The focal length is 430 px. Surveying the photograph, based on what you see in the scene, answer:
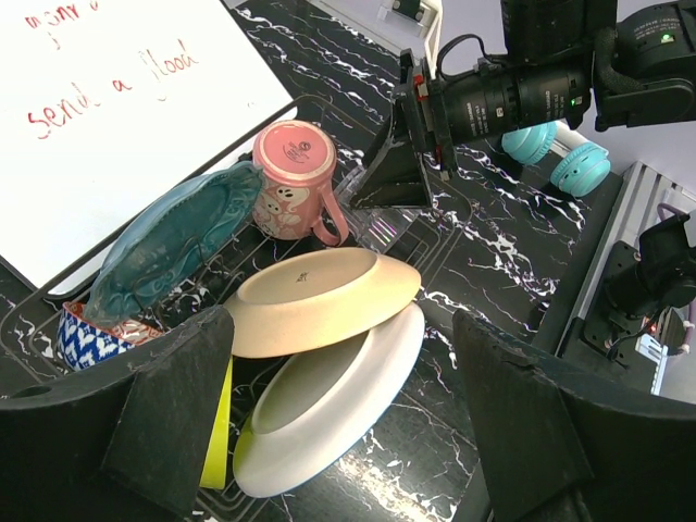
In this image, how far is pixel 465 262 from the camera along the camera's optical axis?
580 millimetres

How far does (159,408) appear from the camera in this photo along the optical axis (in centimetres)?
9.1

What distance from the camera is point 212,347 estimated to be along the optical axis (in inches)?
4.96

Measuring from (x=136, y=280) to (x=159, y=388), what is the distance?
34.4cm

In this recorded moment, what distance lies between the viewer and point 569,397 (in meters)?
0.077

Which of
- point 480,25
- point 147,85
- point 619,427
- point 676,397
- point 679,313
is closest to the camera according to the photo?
point 619,427

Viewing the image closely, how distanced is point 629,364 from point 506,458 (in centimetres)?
55.4

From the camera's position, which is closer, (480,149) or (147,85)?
(147,85)

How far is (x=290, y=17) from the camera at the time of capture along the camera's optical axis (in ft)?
2.506

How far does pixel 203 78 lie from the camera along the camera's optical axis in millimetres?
542

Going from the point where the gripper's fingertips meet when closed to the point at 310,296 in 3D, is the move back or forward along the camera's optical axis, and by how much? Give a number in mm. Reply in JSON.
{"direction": "forward", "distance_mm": 194}

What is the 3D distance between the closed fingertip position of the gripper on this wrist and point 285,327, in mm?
181

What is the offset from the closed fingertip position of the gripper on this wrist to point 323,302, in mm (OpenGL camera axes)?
(-18, -10, -181)

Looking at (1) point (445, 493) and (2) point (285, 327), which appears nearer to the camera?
(2) point (285, 327)

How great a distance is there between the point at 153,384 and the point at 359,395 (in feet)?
0.678

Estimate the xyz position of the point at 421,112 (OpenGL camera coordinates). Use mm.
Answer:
(56, 119, -330)

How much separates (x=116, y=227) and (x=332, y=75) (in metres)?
0.439

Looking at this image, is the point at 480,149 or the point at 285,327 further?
the point at 480,149

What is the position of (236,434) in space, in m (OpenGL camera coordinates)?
(-0.112, -0.168, -0.417)

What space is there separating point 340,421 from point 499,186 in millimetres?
511

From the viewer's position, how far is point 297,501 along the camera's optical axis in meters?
0.407

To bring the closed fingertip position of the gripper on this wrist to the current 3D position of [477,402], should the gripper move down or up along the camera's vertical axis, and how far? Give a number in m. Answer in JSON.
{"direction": "down", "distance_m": 0.021}

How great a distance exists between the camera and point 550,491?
3.13 inches

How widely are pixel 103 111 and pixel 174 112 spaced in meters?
0.078

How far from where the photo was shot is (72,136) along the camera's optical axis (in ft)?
1.441

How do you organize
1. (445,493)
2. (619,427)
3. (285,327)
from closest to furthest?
(619,427)
(285,327)
(445,493)

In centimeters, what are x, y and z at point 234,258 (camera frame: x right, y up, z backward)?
(-14.0, 0.8, -51.6)
